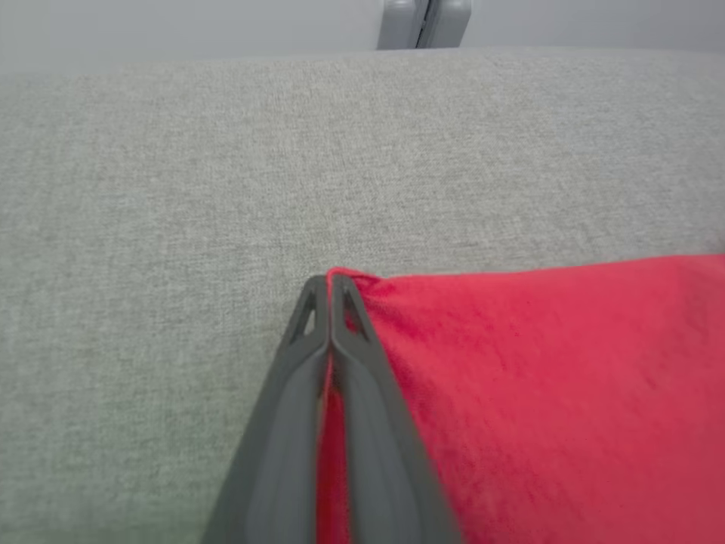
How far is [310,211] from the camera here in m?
0.14

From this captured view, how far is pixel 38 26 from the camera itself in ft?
1.29

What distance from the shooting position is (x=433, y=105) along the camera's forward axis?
0.18 m

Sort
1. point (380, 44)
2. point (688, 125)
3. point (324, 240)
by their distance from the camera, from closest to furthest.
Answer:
point (324, 240)
point (688, 125)
point (380, 44)

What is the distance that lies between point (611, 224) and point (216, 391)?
6.19 inches

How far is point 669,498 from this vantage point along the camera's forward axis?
0.340 feet

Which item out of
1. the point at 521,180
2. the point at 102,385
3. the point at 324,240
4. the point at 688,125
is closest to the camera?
the point at 102,385

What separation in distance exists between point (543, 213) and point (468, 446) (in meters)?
0.09

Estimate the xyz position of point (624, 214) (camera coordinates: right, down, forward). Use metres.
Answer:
(0.106, -0.023, 0.153)

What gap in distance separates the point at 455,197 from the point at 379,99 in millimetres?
66

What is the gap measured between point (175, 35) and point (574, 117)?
1.545 feet

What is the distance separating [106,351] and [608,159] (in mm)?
211

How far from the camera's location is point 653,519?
0.330 feet

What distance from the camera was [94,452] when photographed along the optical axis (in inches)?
3.84

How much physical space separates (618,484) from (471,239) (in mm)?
85

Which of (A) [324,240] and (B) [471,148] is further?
(B) [471,148]

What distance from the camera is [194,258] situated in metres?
0.13

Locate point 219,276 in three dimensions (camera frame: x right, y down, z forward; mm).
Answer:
(-49, 2, 124)

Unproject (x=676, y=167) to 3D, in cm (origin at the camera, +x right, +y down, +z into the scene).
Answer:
(14.2, -4.7, 17.0)

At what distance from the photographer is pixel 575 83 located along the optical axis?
19.5 centimetres

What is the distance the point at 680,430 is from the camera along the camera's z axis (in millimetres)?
113

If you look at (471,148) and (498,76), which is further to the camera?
(498,76)

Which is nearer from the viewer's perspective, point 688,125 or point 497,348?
point 497,348
